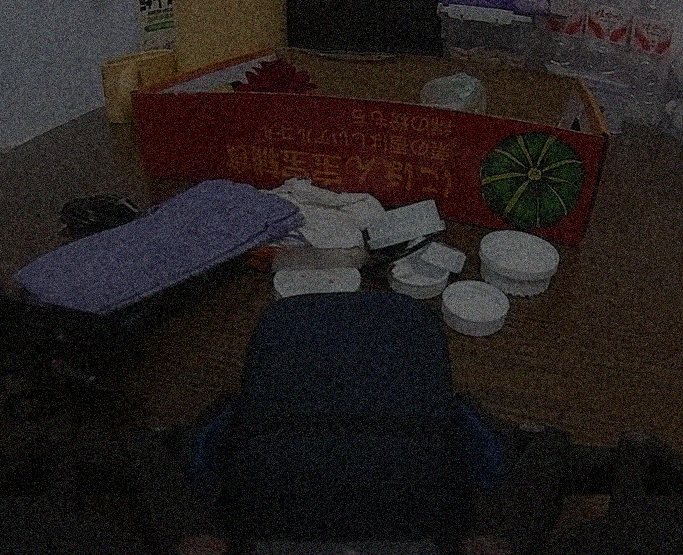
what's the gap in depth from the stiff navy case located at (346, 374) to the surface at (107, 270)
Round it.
8 cm
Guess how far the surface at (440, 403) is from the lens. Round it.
12 cm
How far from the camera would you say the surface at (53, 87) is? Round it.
94 cm
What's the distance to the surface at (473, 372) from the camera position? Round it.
19 cm
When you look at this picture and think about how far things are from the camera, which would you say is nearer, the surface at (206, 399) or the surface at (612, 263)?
The surface at (206, 399)
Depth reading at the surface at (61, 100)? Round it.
96 cm
